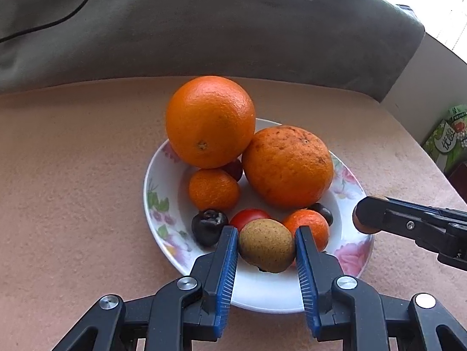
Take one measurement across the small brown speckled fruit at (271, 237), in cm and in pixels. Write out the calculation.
Physical size ≈ 2.3 cm
Opposite edges: (256, 265), (280, 222)
Size in pixels = √((280 - 256)² + (265 - 222)²) = 49 px
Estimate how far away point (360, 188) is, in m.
0.23
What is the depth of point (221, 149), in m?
0.16
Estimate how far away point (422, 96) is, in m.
0.54
